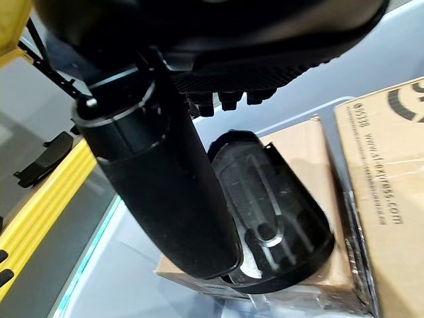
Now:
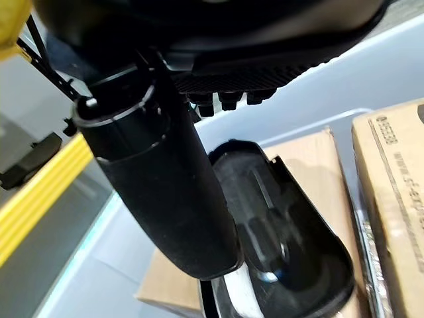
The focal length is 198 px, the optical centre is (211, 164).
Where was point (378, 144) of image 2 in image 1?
[354, 128]
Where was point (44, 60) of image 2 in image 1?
[45, 61]
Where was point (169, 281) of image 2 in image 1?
hidden
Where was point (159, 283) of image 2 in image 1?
hidden
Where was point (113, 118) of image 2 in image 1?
on the gripper
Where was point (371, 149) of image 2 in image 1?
[349, 132]
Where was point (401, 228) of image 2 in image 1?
[367, 193]
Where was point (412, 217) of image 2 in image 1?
[376, 184]
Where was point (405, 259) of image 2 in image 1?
[369, 215]
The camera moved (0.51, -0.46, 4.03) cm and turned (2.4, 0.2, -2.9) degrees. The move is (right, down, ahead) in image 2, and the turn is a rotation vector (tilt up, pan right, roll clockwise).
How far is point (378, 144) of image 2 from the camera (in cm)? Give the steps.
Match in image 1: (354, 128)
Lens distortion: small
With the camera's turn undone = (354, 128) rotated by (-2.4, -0.2, 2.9) degrees = (354, 144)
Parallax in x = 354 - 378 = -24 px
Pixels from centre = 354 - 211 = 143 px
Depth = (focal length * move right - pixels from centre * move ahead) / parallax = (198 * 0.51 - 143 * 4.03) / (-24) = (100.98 - 576.29) / (-24) = -475.31 / (-24) = 19.8 cm
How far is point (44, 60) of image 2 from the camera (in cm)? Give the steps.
Match in image 1: (45, 61)
Lens distortion: small
With the camera's turn undone = (45, 61) rotated by (-2.4, -0.2, 2.9) degrees = (53, 63)
Parallax in x = 53 - 44 = 9 px, too small to triangulate
Depth by eye ≈ 78.1 cm
